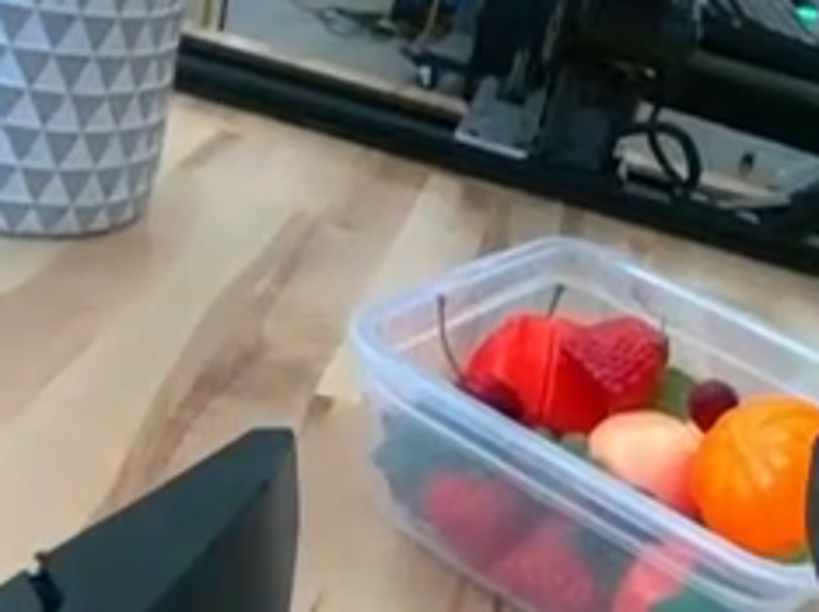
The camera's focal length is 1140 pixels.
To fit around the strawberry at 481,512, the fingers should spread thirty millimetres.
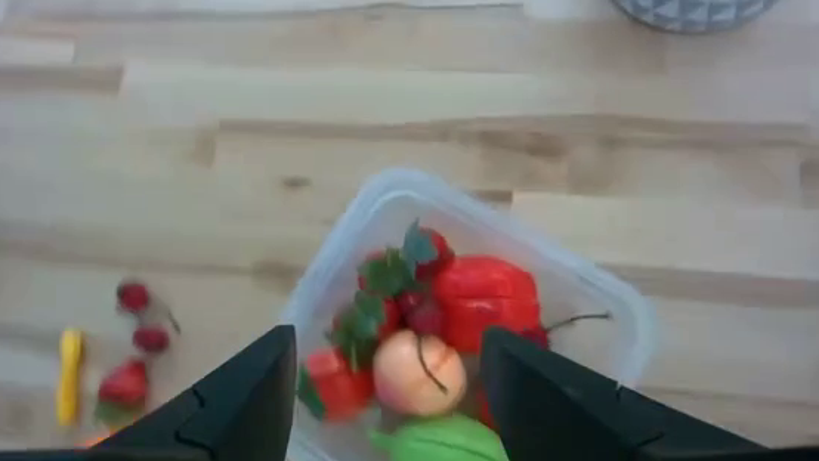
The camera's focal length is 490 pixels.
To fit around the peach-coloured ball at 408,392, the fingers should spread fifty-two millimetres.
